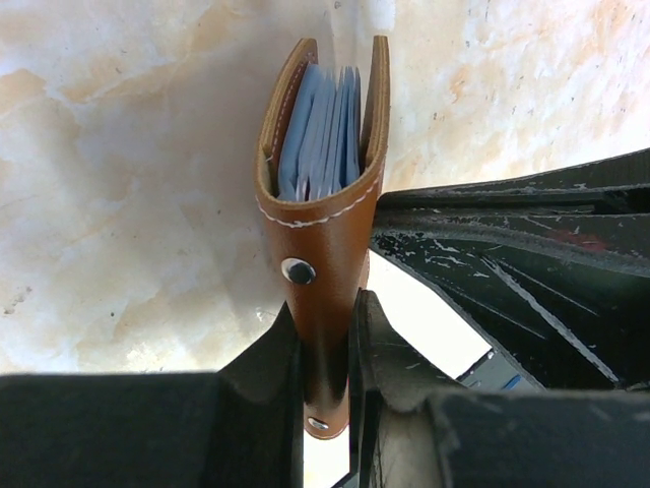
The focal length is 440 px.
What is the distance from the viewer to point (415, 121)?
0.180 m

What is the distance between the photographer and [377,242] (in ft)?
0.434

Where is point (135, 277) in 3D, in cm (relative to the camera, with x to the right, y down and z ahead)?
(-5.7, 1.0, 13.4)

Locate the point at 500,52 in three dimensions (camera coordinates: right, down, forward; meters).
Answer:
(0.079, -0.086, 0.195)

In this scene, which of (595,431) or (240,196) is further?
(240,196)

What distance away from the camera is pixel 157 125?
120mm

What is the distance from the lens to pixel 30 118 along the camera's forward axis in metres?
0.102

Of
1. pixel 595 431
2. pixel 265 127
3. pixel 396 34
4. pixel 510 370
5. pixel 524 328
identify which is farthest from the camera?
pixel 510 370

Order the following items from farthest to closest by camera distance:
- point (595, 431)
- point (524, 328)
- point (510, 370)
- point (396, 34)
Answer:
point (510, 370)
point (396, 34)
point (524, 328)
point (595, 431)

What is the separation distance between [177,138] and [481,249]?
9.0 cm

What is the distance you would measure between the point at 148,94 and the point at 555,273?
11.6cm

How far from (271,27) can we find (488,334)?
11.2 centimetres

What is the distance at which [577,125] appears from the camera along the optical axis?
27.0cm

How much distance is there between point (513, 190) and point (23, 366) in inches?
5.63

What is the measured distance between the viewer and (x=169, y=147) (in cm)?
12.5

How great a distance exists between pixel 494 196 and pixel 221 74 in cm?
8.3

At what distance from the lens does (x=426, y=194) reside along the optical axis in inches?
4.93

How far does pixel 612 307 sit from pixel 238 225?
11.3 cm

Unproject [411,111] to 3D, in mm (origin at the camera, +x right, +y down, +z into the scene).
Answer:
(35, -54, 177)

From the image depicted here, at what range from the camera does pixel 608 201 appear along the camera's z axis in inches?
4.00

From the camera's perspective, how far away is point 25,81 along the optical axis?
99mm

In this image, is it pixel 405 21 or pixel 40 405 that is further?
pixel 405 21

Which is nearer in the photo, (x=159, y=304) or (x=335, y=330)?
(x=335, y=330)
